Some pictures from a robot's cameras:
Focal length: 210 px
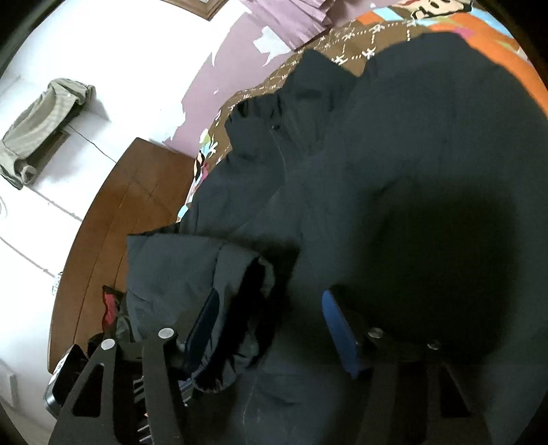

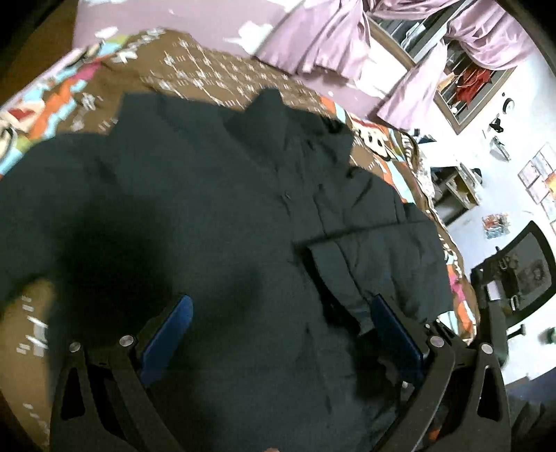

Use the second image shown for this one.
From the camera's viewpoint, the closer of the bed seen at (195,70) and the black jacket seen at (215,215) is the black jacket.
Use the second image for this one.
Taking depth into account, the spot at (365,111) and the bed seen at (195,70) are 101.5 cm apart.
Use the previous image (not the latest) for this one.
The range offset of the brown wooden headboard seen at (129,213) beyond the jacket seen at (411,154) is 79.5 cm.
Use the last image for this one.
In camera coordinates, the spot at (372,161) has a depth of 49.1 cm.
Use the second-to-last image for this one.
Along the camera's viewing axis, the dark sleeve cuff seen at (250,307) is 15.2 cm out.
